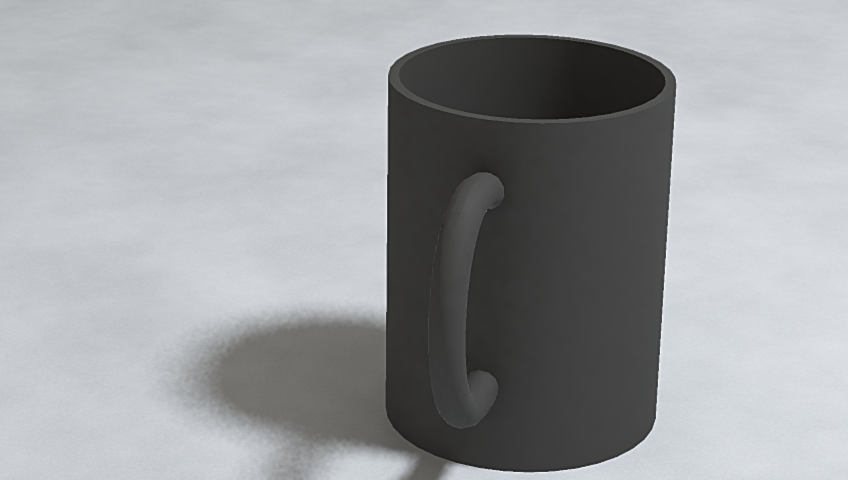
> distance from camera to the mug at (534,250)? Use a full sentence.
From the look of it, the mug at (534,250) is 569 millimetres from the camera.
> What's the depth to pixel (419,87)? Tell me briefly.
The range from the camera to pixel (419,87) is 615 millimetres.
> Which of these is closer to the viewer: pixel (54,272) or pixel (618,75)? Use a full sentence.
The nearer to the camera, of pixel (54,272) and pixel (618,75), is pixel (618,75).
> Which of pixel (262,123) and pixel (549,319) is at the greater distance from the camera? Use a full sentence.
Between pixel (262,123) and pixel (549,319), the one lying at greater depth is pixel (262,123).
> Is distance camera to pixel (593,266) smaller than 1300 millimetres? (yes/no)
yes
